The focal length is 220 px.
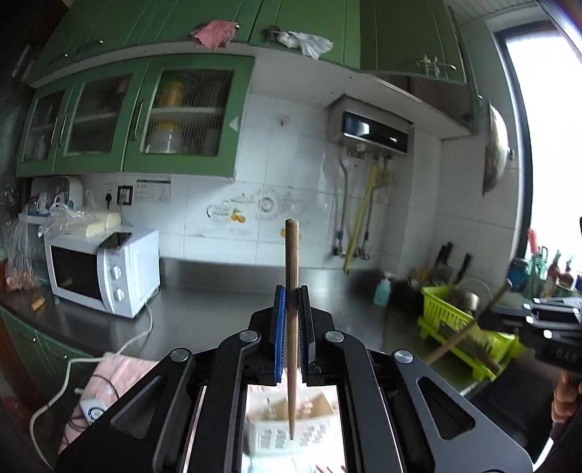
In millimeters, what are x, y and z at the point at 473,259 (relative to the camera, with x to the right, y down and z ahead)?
(821, 111, 778)

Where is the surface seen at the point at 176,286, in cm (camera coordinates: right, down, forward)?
(-52.2, 23.1, 89.0)

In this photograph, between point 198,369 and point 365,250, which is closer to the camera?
point 198,369

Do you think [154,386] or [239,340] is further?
[239,340]

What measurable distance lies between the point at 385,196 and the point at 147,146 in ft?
3.533

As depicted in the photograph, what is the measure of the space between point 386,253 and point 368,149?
53.2 centimetres

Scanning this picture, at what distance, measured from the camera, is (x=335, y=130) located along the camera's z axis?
2.842 feet

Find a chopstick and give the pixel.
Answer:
[291,327]

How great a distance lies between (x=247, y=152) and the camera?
2.969 feet

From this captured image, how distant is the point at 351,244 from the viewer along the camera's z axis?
1083 millimetres

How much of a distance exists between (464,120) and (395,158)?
1.476 ft

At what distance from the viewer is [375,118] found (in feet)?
2.653

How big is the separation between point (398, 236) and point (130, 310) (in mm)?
1167

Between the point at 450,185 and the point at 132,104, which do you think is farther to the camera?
the point at 450,185

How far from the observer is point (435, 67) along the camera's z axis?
409mm

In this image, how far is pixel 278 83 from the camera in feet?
2.410

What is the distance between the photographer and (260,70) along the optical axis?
0.627 metres

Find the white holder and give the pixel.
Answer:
(267,438)

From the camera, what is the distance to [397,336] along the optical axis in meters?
0.705
